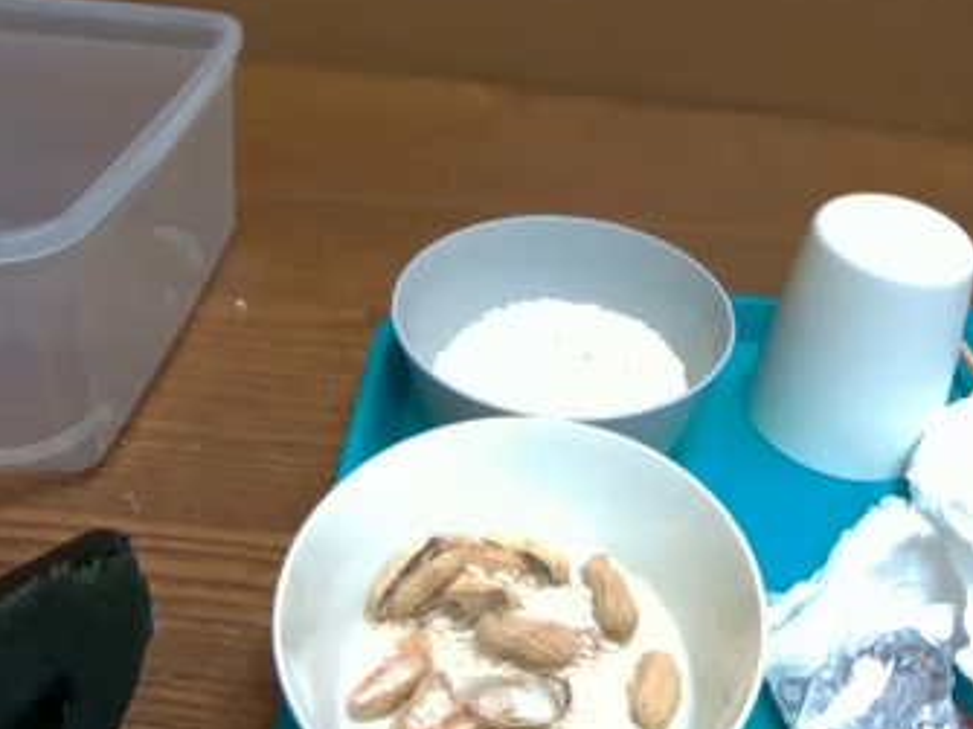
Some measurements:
After turning the picture upside down, would the matte cylindrical cup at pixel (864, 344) end up nearer the top edge than the crinkled foil wrapper?
=> no
Does the left half of the photo contain less or more of the crinkled foil wrapper than the right half?
=> less
